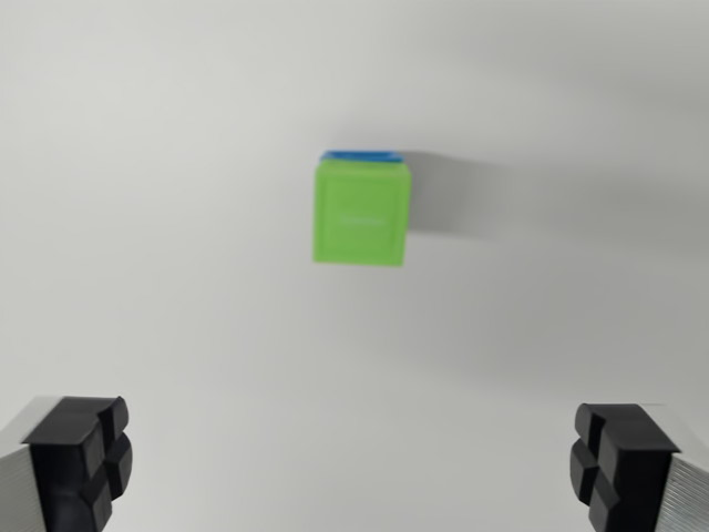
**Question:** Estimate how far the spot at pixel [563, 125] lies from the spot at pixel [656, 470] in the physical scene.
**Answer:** ~0.357 metres

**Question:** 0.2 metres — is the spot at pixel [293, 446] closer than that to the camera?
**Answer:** nope

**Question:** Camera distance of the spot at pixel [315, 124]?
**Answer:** ~0.409 metres

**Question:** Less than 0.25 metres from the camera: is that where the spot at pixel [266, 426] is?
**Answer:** nope

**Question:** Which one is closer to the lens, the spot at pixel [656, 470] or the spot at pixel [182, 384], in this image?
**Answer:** the spot at pixel [656, 470]

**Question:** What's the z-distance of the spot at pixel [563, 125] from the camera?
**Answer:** ~0.406 metres

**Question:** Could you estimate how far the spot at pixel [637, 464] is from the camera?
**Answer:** ~0.090 metres

